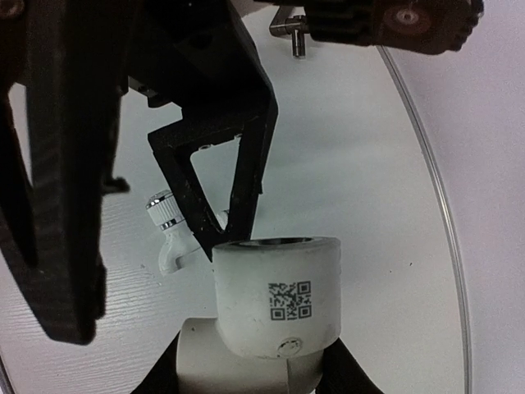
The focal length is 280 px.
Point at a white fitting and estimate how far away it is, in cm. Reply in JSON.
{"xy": [277, 286], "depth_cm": 6.5}
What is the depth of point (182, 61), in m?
0.098
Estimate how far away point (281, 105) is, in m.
0.382
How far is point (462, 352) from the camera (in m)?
0.372
